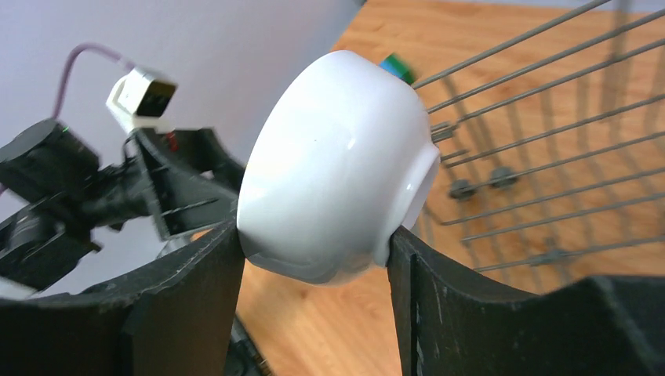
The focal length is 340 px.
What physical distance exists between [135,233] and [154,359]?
79.6 centimetres

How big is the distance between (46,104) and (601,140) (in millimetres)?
822

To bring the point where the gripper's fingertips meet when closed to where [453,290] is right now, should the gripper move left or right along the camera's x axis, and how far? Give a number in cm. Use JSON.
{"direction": "right", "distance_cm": 3.2}

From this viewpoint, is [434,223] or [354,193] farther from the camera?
[434,223]

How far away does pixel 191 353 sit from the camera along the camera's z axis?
9.1 cm

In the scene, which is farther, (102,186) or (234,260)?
(102,186)

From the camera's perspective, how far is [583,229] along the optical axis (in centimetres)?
37.2

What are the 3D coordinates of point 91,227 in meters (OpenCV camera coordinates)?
(-0.250, 0.044, 0.351)

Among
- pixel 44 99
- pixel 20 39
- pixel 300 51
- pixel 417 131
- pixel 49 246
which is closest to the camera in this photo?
pixel 417 131

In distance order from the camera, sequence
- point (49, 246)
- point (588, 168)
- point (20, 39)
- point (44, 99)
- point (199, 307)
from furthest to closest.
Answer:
1. point (44, 99)
2. point (20, 39)
3. point (588, 168)
4. point (49, 246)
5. point (199, 307)

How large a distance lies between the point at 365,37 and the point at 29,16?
58.0cm

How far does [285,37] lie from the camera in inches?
29.73

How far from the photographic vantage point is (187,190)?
294mm

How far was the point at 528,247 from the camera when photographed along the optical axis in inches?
15.56

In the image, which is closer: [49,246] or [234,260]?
[234,260]

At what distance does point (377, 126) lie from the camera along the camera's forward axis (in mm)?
115

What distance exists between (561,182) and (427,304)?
0.412 metres

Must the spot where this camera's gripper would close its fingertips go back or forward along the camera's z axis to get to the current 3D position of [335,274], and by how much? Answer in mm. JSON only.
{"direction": "back", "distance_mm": 23}

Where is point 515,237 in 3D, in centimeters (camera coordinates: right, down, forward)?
(22.7, 6.3, 40.7)

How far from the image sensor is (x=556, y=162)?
0.405 meters

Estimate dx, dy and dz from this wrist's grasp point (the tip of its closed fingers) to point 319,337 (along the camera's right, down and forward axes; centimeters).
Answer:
(-0.8, 20.5, 34.4)

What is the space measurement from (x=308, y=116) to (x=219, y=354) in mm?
86

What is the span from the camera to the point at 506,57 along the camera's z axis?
0.517 meters

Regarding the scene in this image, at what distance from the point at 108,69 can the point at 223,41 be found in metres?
0.216

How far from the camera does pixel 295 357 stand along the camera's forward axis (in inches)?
19.76

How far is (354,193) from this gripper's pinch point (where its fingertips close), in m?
0.042

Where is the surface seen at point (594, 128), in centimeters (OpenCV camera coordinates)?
(32.6, -7.1, 40.9)
